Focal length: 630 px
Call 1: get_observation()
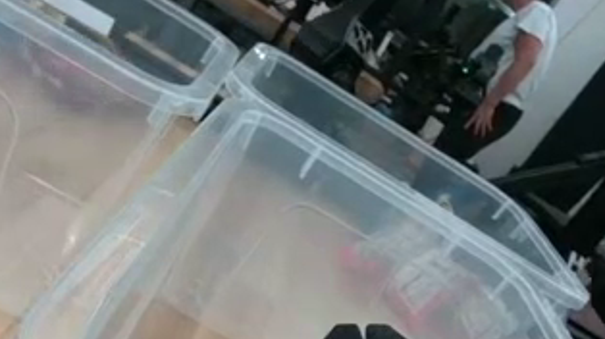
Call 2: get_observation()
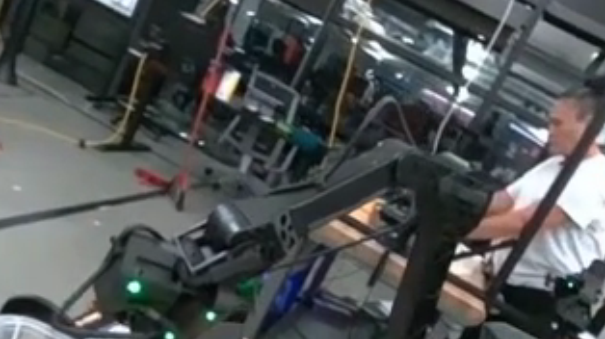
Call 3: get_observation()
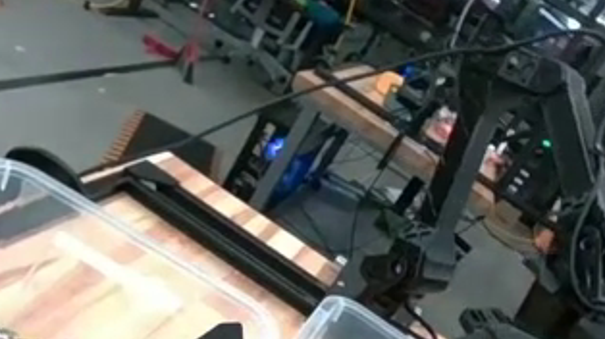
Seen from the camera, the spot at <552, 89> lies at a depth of 68.1 cm.
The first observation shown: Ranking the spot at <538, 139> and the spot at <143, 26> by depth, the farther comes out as the spot at <538, 139>.
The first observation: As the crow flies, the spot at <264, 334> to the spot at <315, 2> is 183.3 cm.
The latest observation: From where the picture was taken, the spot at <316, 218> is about 271.1 cm away.
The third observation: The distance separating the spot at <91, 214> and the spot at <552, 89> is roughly 48.9 cm.
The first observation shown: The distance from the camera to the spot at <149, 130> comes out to 26.8 cm.
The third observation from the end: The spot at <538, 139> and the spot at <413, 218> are 493.9 cm apart.
